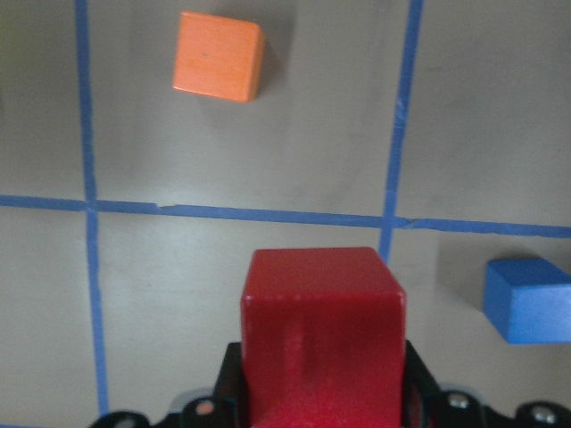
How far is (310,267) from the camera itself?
14.9cm

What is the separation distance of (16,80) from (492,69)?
360mm

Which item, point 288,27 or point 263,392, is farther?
point 288,27

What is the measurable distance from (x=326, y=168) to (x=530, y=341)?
0.200 meters

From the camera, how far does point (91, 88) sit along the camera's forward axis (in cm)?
31.8

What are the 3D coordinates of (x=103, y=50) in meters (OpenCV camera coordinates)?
(-0.137, -0.123, 0.310)

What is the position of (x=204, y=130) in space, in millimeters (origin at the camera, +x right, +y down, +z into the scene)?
(-64, -65, 324)

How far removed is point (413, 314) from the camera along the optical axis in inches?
14.24

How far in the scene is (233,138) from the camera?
32.5cm

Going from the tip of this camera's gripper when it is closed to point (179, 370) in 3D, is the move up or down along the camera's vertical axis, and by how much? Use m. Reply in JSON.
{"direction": "down", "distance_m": 0.088}

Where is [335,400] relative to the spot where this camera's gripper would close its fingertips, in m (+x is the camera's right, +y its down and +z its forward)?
(0.003, 0.001, -0.029)

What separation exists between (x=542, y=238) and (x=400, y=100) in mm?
165

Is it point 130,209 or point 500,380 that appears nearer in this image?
point 130,209

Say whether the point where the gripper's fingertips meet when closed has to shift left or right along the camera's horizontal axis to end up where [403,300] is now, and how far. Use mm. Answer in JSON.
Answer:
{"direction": "right", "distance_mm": 24}

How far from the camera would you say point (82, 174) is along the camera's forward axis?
1.105ft

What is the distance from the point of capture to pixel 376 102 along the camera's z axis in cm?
31.4

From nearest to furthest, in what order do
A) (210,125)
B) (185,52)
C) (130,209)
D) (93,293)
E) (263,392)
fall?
1. (263,392)
2. (185,52)
3. (210,125)
4. (130,209)
5. (93,293)

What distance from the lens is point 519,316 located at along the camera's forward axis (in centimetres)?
30.4

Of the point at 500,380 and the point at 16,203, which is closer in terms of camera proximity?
the point at 16,203

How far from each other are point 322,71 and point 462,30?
104 mm

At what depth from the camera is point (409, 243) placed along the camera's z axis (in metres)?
0.344

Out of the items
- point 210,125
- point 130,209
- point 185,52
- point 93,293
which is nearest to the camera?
point 185,52

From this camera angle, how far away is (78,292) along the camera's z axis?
0.366 meters

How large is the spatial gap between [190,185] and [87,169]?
8.4cm

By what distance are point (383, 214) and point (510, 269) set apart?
10.8 centimetres

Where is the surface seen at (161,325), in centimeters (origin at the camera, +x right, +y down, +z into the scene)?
(-11.3, 10.1, 37.3)

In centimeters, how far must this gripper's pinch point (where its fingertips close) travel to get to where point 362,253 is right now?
4.6
